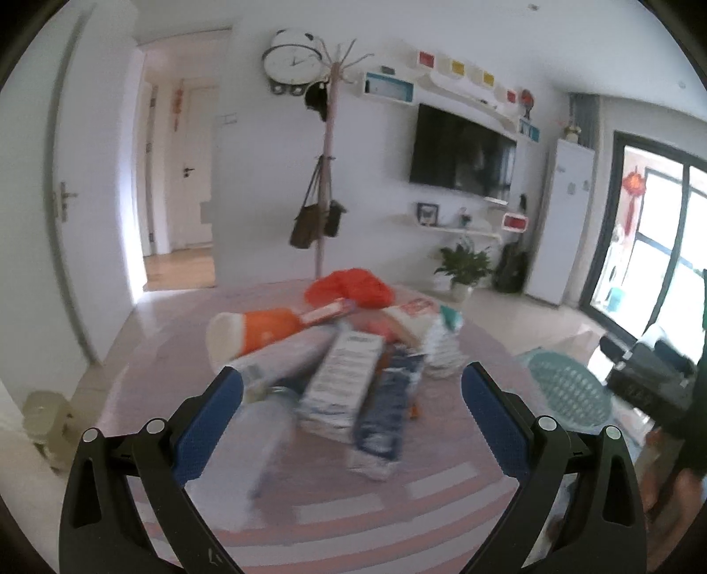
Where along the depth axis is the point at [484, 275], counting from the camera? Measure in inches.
80.1 in
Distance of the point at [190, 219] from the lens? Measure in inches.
108.8 in
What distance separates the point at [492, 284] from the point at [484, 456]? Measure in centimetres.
266.7 cm
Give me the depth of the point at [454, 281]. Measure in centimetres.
214.4 cm
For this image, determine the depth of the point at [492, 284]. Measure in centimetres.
254.2 cm
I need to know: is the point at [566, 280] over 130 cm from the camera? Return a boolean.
true
